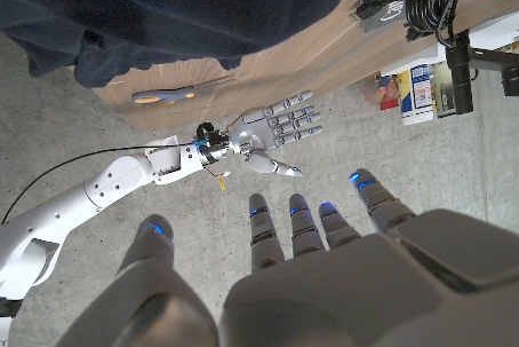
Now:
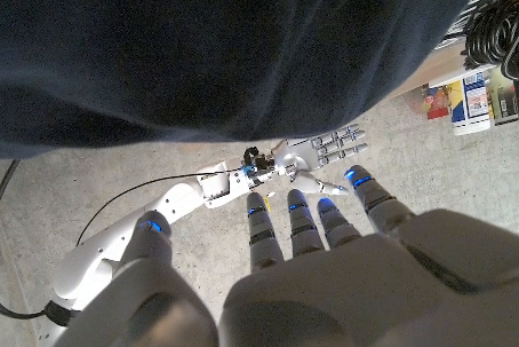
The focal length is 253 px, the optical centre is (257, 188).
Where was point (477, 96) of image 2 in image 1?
[422, 89]
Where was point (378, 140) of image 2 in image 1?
[336, 128]
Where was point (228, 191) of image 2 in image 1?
[178, 167]
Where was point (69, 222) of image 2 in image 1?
out of view
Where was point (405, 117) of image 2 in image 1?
[360, 107]
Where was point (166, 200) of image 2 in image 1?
[109, 175]
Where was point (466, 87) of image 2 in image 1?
[414, 79]
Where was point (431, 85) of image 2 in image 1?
[383, 73]
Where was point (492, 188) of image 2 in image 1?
[434, 176]
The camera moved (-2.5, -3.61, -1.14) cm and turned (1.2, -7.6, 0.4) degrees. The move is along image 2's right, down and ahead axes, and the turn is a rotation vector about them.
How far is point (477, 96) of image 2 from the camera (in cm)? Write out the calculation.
Match in image 1: (422, 89)
Lens distortion: small, but non-square pixels can throw off triangulation
Depth by eye ≈ 88.3 cm
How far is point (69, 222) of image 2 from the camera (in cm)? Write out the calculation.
Match in image 1: out of view, so can't triangulate
Depth by eye ≈ 91.9 cm
